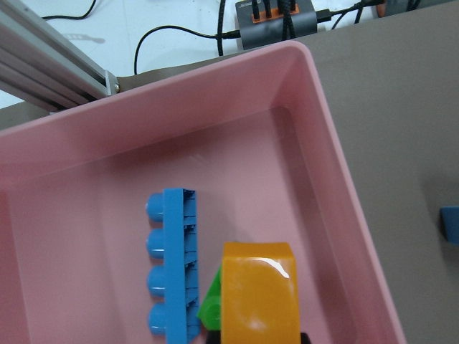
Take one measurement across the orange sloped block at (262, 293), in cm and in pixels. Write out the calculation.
Physical span ≈ 3.0 cm
Edges: (221, 293), (297, 293)
Span in the image = 297 - 221 = 76 px
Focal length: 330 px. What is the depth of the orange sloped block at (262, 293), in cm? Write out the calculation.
Distance from the camera = focal length * physical span / span in the image = 330 * 3.0 / 76 = 13.0 cm
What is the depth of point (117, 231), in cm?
32.3
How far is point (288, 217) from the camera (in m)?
0.303
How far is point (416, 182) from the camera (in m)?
0.294
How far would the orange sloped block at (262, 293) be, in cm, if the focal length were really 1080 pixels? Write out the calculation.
Distance from the camera = focal length * physical span / span in the image = 1080 * 3.0 / 76 = 42.6 cm
